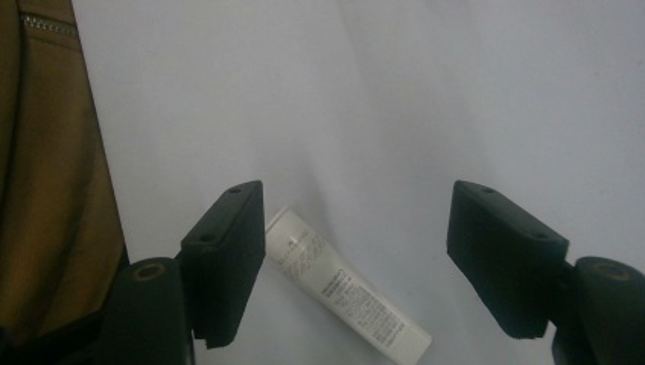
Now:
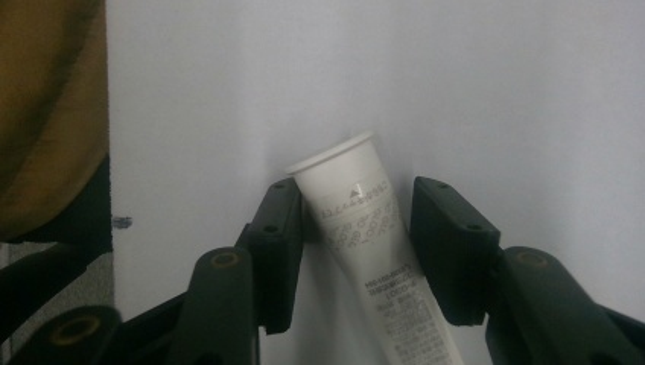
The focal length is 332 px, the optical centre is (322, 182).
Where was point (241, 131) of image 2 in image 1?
hidden
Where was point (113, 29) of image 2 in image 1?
[119, 191]
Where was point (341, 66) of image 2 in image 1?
[265, 173]
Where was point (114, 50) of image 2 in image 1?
[122, 203]
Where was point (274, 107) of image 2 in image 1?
hidden
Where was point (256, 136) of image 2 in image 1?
hidden
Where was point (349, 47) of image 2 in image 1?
[267, 161]
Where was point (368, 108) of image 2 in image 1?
[290, 193]
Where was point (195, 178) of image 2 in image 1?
hidden
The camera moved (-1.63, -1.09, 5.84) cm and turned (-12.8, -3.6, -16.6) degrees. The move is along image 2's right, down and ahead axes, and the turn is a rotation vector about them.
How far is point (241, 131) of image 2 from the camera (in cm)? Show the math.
In image 1: hidden, so can't triangulate
Depth by eye: about 10.6 cm
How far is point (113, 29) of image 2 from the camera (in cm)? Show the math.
In image 1: (119, 191)
Lens distortion: small
Corrected for the turn = (119, 191) rotated by (12.8, 3.6, 16.6) degrees = (156, 62)
Parallax in x = 156 - 113 = 43 px
Pixels from centre = 156 - 322 = -166 px
Depth = (focal length * move right - pixels from centre * move ahead) / parallax = (332 * (-1.63) - (-166) * 5.84) / 43 = (-541.16 - (-969.44)) / 43 = 428.28 / 43 = 10.0 cm
